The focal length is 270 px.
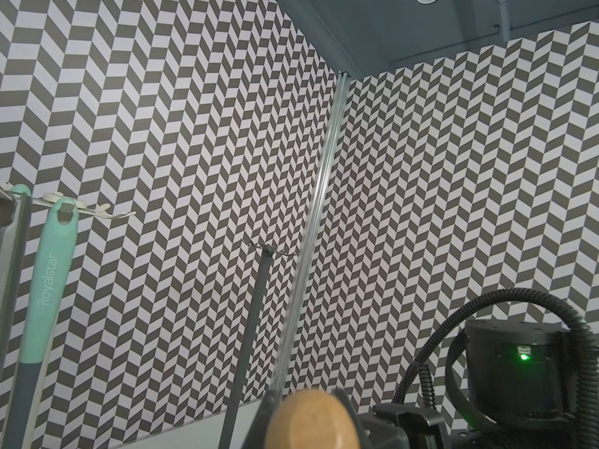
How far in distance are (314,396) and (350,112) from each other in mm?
881

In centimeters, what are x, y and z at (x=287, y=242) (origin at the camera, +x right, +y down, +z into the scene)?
(-3.6, 5.2, 80.8)

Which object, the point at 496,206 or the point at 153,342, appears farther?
the point at 496,206

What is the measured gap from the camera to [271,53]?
68.9 centimetres

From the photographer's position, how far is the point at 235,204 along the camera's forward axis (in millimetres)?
651

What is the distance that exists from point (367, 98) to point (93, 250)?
30.53 inches

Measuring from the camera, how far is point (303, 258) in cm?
84.0

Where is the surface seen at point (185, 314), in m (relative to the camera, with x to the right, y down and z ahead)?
(-0.250, 0.186, 0.577)

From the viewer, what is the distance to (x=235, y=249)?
66.4cm

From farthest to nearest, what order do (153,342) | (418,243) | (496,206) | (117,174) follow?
1. (418,243)
2. (496,206)
3. (153,342)
4. (117,174)

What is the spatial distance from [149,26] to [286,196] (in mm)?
453

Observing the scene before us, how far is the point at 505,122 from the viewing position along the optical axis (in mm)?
606

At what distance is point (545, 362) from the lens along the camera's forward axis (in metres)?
0.183

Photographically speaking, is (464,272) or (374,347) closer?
(464,272)

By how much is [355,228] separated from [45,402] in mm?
714

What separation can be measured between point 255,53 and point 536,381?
0.715 metres

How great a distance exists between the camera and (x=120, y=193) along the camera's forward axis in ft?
1.518

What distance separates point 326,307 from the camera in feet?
2.545

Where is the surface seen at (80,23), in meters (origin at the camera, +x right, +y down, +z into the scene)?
(-0.325, -0.277, 0.403)

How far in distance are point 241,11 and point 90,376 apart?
740mm

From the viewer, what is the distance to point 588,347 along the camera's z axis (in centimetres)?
17.6

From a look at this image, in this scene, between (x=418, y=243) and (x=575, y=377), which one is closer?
(x=575, y=377)

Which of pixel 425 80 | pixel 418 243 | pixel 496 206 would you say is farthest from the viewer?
pixel 425 80
